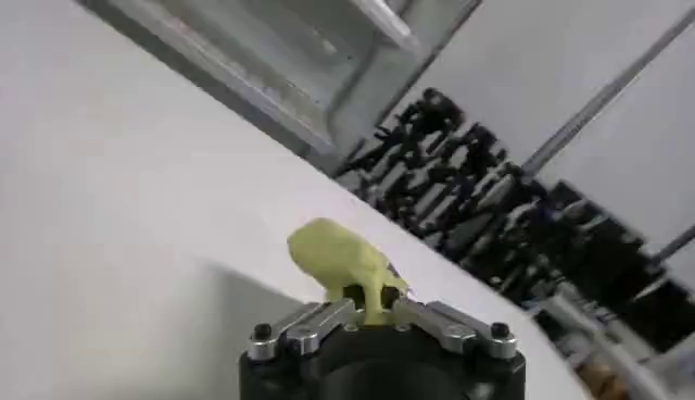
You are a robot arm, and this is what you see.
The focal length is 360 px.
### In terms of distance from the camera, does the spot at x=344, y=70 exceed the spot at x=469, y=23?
no

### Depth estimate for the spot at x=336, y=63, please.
~1.29 m

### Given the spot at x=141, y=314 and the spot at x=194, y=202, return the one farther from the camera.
the spot at x=194, y=202

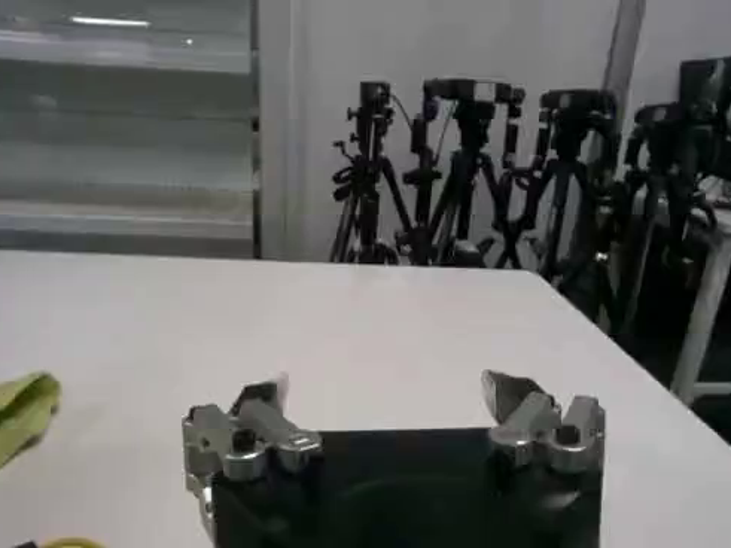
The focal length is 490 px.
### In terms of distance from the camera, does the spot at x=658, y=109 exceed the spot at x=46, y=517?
yes

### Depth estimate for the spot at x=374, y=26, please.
~1.58 m

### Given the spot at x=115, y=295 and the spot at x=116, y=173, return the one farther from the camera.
the spot at x=116, y=173

